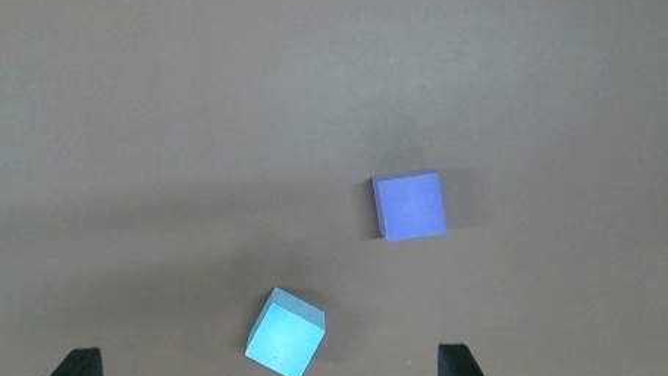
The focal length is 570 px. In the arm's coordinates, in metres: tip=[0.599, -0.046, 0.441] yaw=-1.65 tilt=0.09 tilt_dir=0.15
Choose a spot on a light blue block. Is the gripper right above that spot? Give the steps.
Light blue block: pixel (287, 334)
Where the gripper would land: (304, 194)
Gap right in the picture ~ -0.018 m
Gap up in the picture ~ -0.132 m
Picture right, in the arm's axes = (cos(yaw), sin(yaw)) = (cos(-1.65), sin(-1.65)) = (-0.079, -0.997)
Picture up, in the arm's axes = (-sin(yaw), cos(yaw)) = (0.997, -0.079)
Move = gap right * picture right + gap up * picture up = -0.018 * (-0.079, -0.997) + (-0.132) * (0.997, -0.079) = (-0.130, 0.028) m
New position = tip + move = (0.599, -0.046) + (-0.130, 0.028) = (0.469, -0.018) m
Length of the move = sqrt((-0.130)**2 + 0.028**2) = 0.133 m
Lined up (within 0.02 m)? 0.133 >= 0.02, so no
